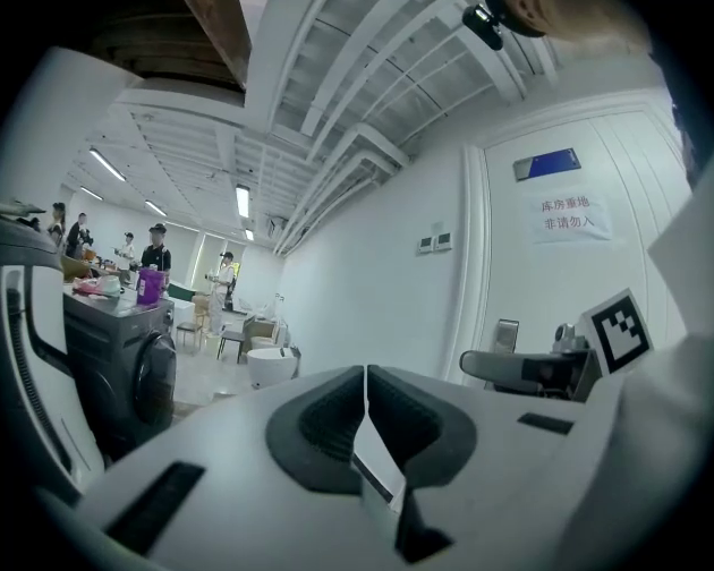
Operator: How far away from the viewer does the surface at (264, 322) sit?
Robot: 2696 mm, roughly.
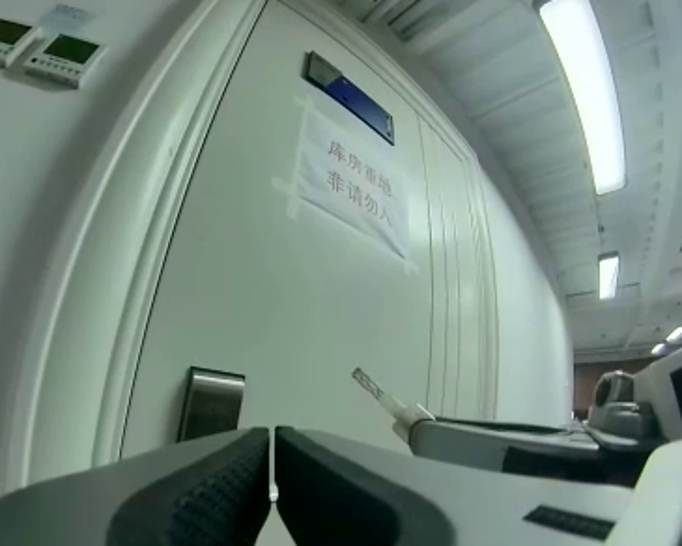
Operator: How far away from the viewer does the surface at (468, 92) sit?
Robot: 1365 mm, roughly.
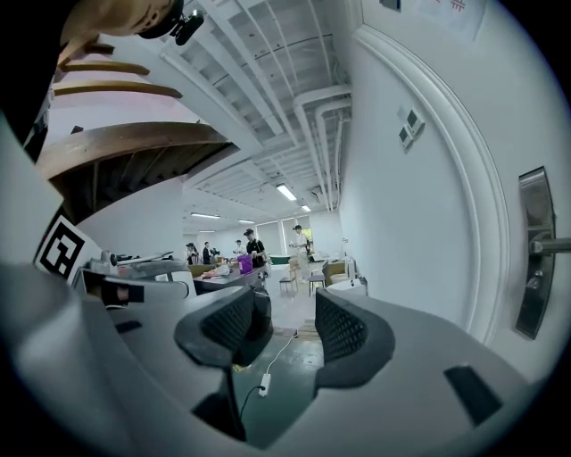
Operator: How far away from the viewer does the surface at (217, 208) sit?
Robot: 3599 mm, roughly.
